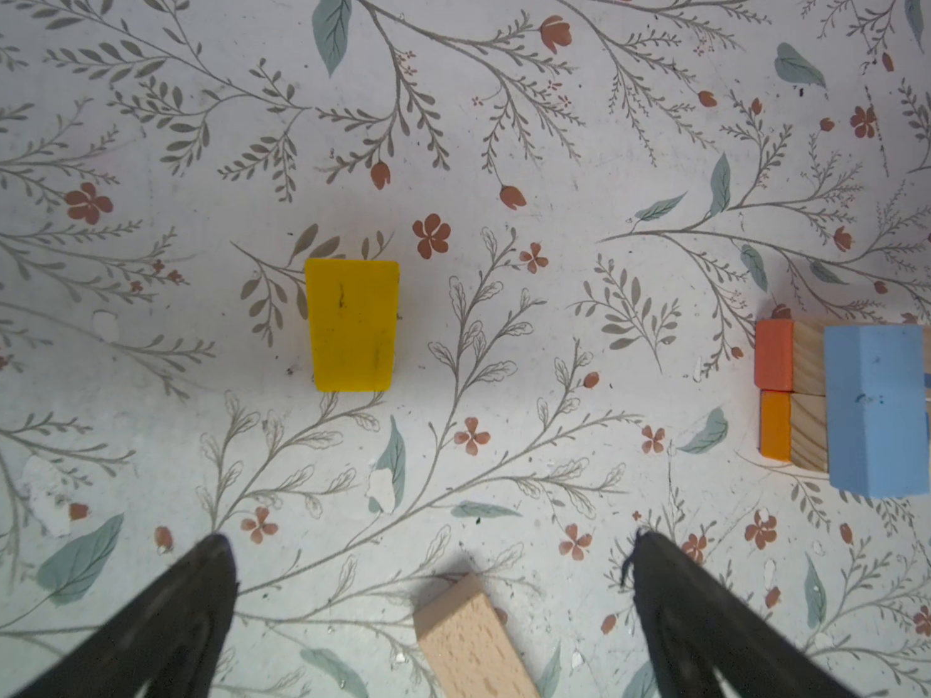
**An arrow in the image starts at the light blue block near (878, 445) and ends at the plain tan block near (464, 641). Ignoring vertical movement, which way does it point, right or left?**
Left

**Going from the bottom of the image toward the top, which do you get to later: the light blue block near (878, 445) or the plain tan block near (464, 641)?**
The light blue block

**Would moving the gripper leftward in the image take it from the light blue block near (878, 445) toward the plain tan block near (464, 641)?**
Yes

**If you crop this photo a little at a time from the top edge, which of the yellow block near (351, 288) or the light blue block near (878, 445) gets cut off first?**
The yellow block

